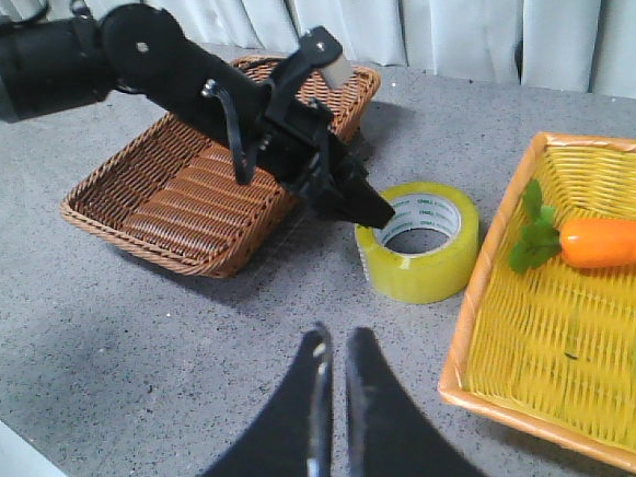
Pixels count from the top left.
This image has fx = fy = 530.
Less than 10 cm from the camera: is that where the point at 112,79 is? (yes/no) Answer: no
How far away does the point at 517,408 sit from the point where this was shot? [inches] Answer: 13.2 in
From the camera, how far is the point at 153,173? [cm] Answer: 65.6 cm
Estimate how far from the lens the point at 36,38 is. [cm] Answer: 32.2 cm
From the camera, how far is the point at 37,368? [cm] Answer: 52.8 cm
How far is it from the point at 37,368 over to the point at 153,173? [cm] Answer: 25.0 cm
